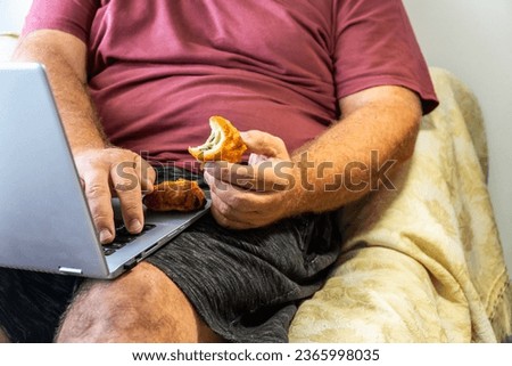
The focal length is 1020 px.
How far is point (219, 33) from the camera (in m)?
1.769
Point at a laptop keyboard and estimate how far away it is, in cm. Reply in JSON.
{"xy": [124, 238], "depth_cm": 139.8}
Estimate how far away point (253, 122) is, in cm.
167.8
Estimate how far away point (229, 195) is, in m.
1.436
